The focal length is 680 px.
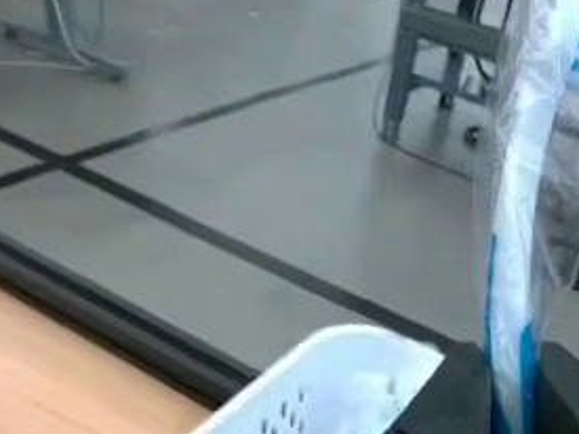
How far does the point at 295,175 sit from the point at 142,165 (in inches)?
18.71

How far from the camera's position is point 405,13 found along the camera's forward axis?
8.115ft

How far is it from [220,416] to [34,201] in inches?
75.79

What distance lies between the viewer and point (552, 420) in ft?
0.251

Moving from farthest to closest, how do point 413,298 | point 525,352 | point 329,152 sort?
1. point 329,152
2. point 413,298
3. point 525,352

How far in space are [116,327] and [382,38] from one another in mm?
3695

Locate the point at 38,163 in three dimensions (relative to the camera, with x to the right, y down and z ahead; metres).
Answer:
(-0.715, -0.154, 2.220)

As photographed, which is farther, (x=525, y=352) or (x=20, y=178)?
(x=20, y=178)

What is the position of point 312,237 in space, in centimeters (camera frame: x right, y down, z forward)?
(7.6, 5.9, 201.0)

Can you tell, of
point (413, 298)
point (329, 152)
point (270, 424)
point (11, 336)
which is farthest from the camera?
point (329, 152)

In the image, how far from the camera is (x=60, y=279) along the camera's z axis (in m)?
0.395

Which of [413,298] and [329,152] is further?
[329,152]

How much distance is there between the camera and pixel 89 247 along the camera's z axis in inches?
73.41

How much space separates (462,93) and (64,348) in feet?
8.175

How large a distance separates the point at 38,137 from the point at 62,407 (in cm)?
215.3

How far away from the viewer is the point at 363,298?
1773mm

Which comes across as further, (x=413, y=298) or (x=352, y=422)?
(x=413, y=298)

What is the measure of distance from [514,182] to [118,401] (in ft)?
0.932

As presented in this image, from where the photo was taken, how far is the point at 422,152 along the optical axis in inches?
102.59

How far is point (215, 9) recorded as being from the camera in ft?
12.691

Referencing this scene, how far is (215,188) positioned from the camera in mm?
2200

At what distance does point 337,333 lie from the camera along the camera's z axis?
256mm

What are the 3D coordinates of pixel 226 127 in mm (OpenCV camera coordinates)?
(-210, -321, 2592)
